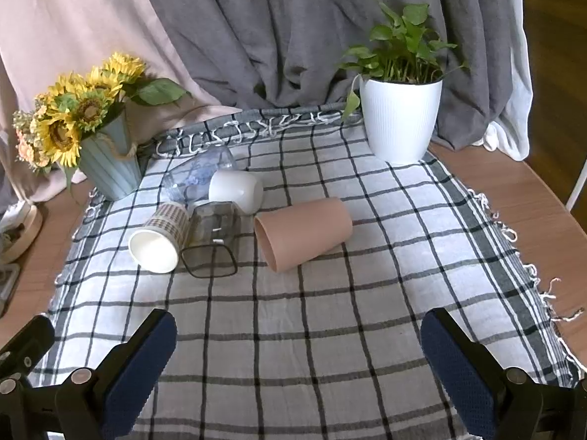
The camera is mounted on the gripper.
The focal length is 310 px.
If a robot that mixes up left and right were told to grab the one on the left in this view, which of the white cup near 237,186 or the white potted plant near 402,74 would it grab?
Answer:
The white potted plant
If you slide a sheet of paper down over the printed photo from its top edge, which of the white cup near 237,186 or the white potted plant gets hidden first?
Answer:
The white potted plant
Reading the image line by line, starting at the top like a page of text, which of the white potted plant or the white cup near 237,186 comes later?
Answer:
The white cup
Is it accurate to tell a viewer of this photo that the white cup near 237,186 sits on the left side of the white potted plant?
Answer:
Yes
